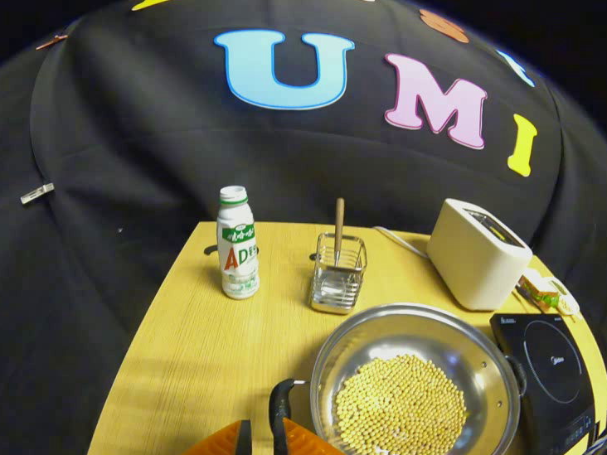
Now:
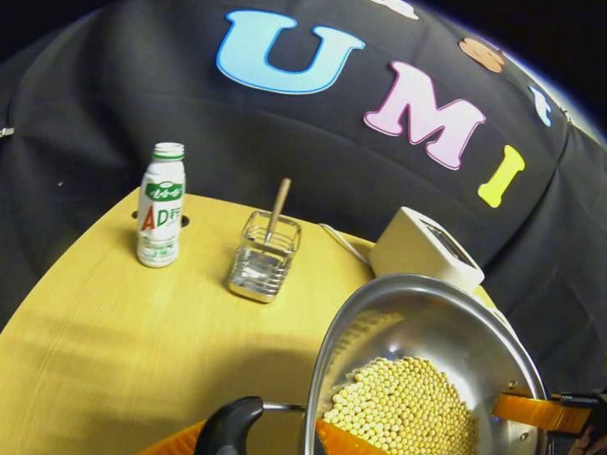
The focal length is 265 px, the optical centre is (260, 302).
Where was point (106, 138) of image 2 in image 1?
[152, 181]
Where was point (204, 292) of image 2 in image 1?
[291, 313]
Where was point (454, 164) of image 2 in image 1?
[478, 143]
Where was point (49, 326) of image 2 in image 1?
[160, 368]
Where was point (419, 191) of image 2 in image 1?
[456, 177]
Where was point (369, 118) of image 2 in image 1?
[389, 116]
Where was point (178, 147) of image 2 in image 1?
[241, 191]
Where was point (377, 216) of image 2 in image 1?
[426, 208]
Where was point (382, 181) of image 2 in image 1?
[421, 174]
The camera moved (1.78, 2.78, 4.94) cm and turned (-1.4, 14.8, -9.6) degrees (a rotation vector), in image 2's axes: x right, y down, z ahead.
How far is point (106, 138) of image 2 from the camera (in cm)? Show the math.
Same point in image 1: (152, 181)
Lens distortion: too large to triangulate
Depth ≈ 44.3 cm
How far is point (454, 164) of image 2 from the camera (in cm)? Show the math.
Same point in image 1: (478, 143)
Lens distortion: too large to triangulate
Depth ≈ 53.6 cm
